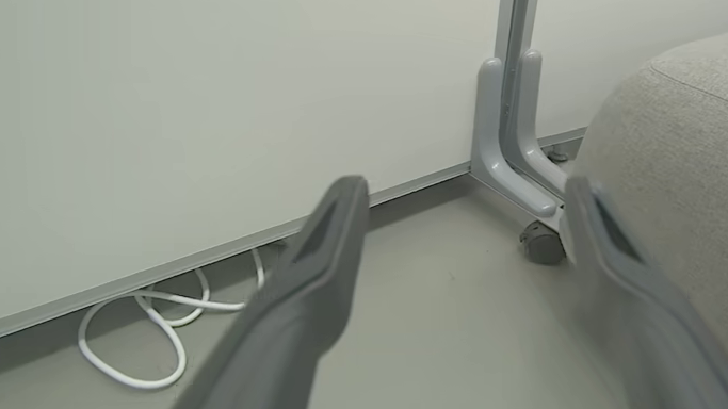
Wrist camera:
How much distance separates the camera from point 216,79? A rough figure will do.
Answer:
approx. 54cm
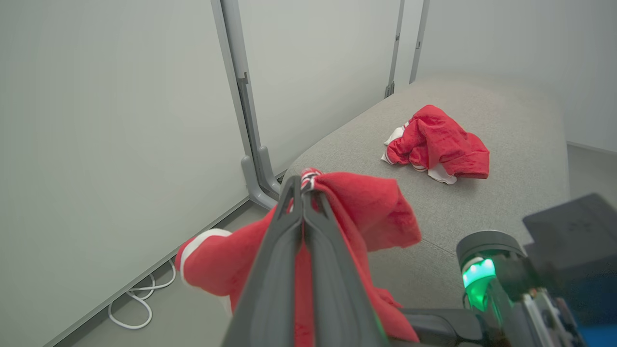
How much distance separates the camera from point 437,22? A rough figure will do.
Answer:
approx. 117cm
